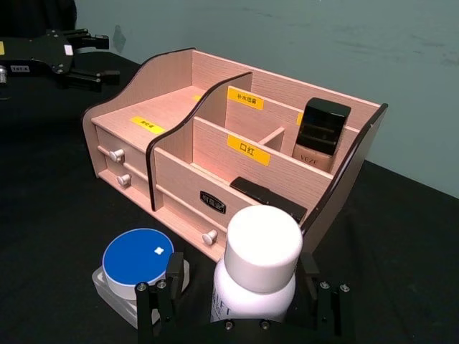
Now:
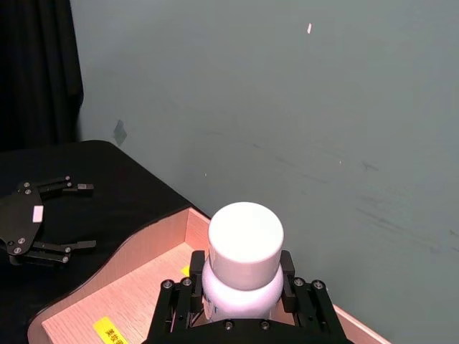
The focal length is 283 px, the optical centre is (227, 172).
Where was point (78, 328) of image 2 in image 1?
[119, 121]
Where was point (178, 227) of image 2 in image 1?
[185, 68]
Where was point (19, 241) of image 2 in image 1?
[60, 65]
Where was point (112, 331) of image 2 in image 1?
[144, 121]
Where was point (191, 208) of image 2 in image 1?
[194, 50]
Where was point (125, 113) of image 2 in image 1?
[121, 16]
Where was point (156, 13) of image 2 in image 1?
out of view
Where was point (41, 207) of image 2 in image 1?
[69, 46]
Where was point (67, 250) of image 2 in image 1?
[98, 75]
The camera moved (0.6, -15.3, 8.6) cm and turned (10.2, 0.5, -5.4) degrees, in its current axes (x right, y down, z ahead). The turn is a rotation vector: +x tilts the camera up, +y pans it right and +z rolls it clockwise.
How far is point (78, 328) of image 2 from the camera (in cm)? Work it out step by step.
Match in image 1: (119, 121)
Lens distortion: small
Without the rotation = (119, 121) rotated by (-10.2, -0.5, 5.4) degrees = (121, 162)
Shift in y = 162 − 328 = -166 px
Pixels from centre = 162 − 172 = -10 px
Depth = (focal length × move down − pixels from centre × move ahead) / shift = (283 × (-15.3) − (-10) × 8.6) / (-166) = (-4329.9 − (-86)) / (-166) = -4243.9 / (-166) = 25.6 cm
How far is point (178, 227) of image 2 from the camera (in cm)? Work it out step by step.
Match in image 1: (185, 68)
Lens distortion: small
Without the rotation = (185, 68) rotated by (-10.2, -0.5, 5.4) degrees = (192, 119)
Shift in y = 119 − 227 = -108 px
Pixels from centre = 119 − 172 = -53 px
Depth = (focal length × move down − pixels from centre × move ahead) / shift = (283 × (-15.3) − (-53) × 8.6) / (-108) = (-4329.9 − (-455.8)) / (-108) = -3874.1 / (-108) = 35.9 cm
